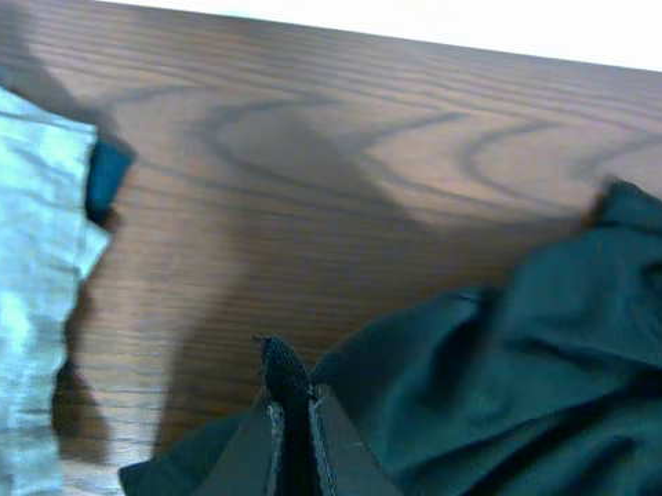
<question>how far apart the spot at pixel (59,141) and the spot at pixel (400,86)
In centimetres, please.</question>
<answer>25.5 centimetres</answer>
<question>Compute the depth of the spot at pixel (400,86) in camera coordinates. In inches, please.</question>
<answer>14.5 inches</answer>
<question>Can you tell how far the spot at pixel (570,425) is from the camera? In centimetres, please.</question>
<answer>33.4 centimetres</answer>
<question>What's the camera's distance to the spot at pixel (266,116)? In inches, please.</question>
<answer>13.3 inches</answer>
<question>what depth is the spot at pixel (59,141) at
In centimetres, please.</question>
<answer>24.8 centimetres</answer>
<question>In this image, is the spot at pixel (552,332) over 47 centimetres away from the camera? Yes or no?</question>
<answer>no</answer>
